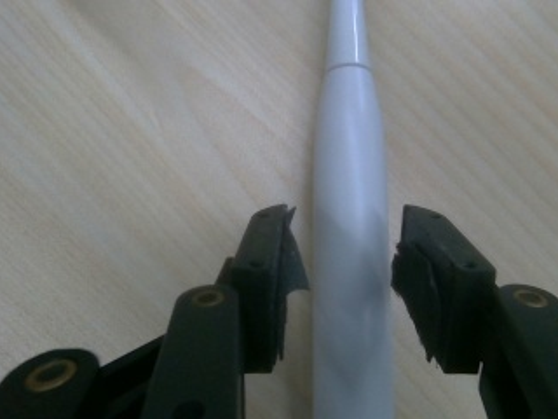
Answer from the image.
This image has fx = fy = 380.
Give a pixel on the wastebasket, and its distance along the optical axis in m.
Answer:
I can't find the wastebasket in this picture.
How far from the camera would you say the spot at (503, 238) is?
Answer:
0.143 metres
